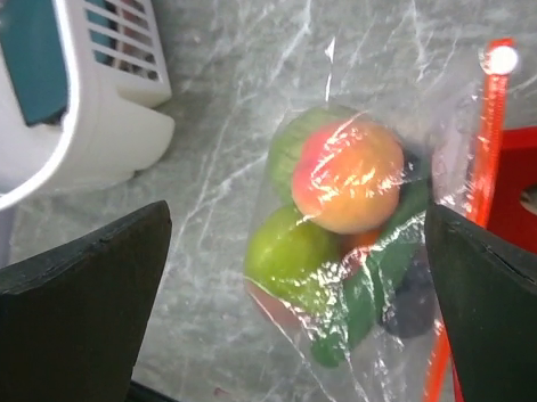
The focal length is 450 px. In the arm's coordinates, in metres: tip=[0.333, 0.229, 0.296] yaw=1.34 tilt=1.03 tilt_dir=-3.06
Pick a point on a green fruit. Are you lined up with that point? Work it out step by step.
Green fruit: pixel (293, 255)
Spot straight below the gripper: (453, 202)
Offset right in the image ≈ -0.087 m
Offset up in the image ≈ -0.036 m
Image right, in the arm's axes = (cos(yaw), sin(yaw)) = (cos(1.34), sin(1.34)) = (0.229, 0.973)
Image up, in the arm's axes = (-sin(yaw), cos(yaw)) = (-0.973, 0.229)
Move = offset right · image right + offset up · image up = -0.087 · (0.229, 0.973) + (-0.036) · (-0.973, 0.229) = (0.015, -0.093) m
Target = tip + move = (0.333, 0.229) + (0.015, -0.093) = (0.348, 0.136) m
Distance to move = √(0.015² + (-0.093)²) = 0.094 m
Lined up (within 0.02 m)? 0.094 ≥ 0.02, so no
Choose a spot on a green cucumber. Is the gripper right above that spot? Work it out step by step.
Green cucumber: pixel (364, 293)
Spot straight below the gripper: (453, 202)
Offset right in the image ≈ -0.039 m
Offset up in the image ≈ -0.061 m
Image right, in the arm's axes = (cos(yaw), sin(yaw)) = (cos(1.34), sin(1.34)) = (0.229, 0.973)
Image up, in the arm's axes = (-sin(yaw), cos(yaw)) = (-0.973, 0.229)
Move = offset right · image right + offset up · image up = -0.039 · (0.229, 0.973) + (-0.061) · (-0.973, 0.229) = (0.050, -0.052) m
Target = tip + move = (0.333, 0.229) + (0.050, -0.052) = (0.383, 0.177) m
Distance to move = √(0.050² + (-0.052)²) = 0.072 m
Lined up (within 0.02 m)? 0.072 ≥ 0.02, so no
